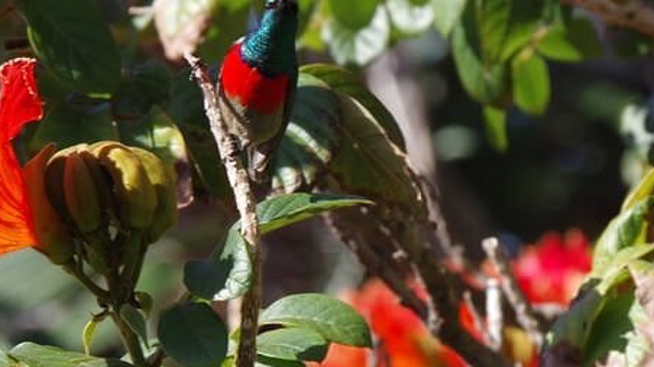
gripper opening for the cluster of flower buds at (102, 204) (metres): 0.069
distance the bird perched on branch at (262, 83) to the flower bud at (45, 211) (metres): 0.128
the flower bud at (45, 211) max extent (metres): 0.052
